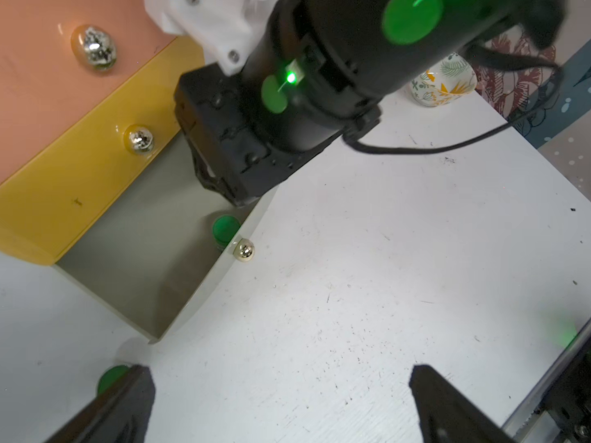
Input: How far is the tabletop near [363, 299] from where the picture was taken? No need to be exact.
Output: about 35 cm
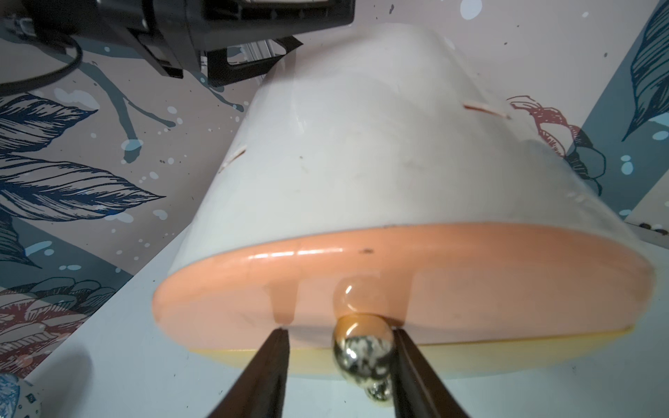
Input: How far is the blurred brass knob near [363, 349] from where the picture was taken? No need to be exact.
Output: about 8 cm
